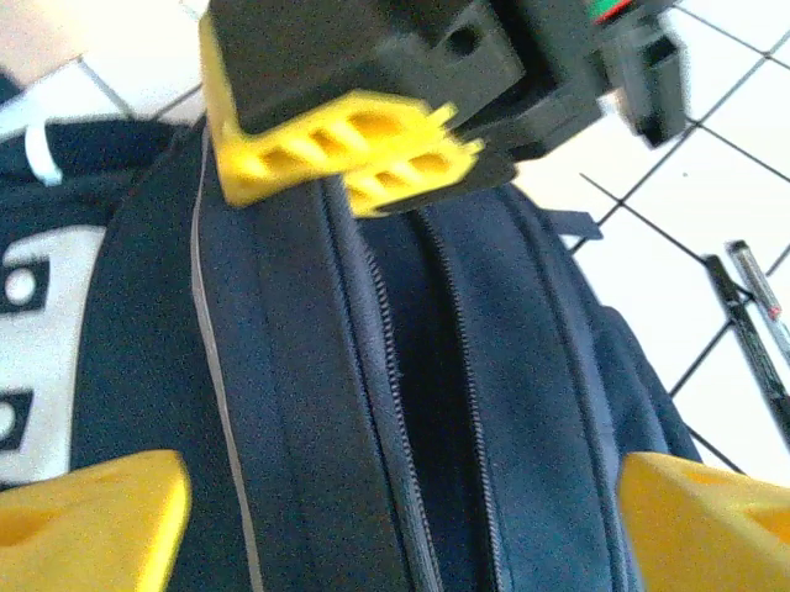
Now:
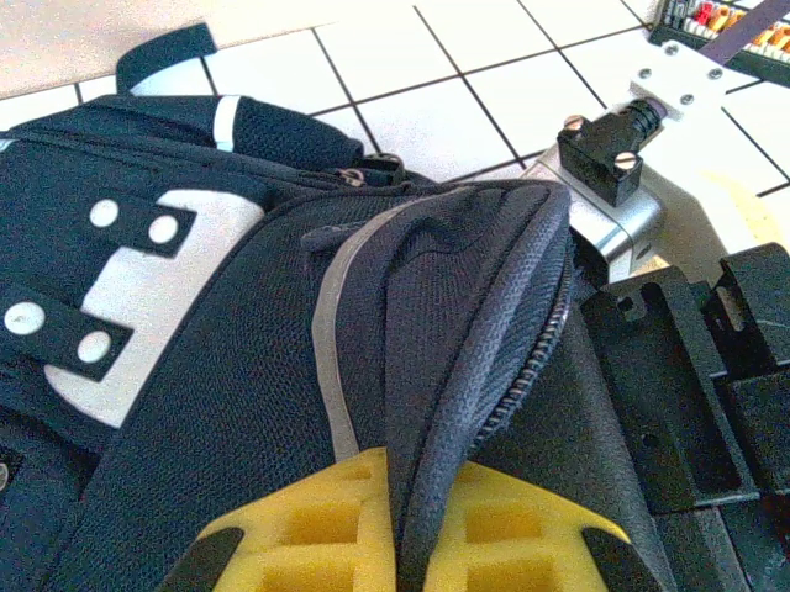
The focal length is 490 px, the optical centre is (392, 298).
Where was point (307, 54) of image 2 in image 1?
[81, 90]
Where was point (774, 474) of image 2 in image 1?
on the gripper
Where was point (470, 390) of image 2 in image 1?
moved
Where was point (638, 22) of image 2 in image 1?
out of view
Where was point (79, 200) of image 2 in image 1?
out of view
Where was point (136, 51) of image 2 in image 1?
out of view
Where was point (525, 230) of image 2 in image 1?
moved
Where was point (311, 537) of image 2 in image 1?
on the gripper
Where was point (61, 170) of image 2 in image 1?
out of view
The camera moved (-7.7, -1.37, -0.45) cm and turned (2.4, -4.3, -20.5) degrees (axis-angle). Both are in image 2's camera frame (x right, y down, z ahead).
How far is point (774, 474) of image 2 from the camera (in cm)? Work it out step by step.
Same point in image 1: it moves with the camera, so can't triangulate
Depth by eye ≈ 9.0 cm
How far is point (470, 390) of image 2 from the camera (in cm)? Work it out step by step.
Same point in image 1: it moved, so can't triangulate
Depth by eye ≈ 6.8 cm
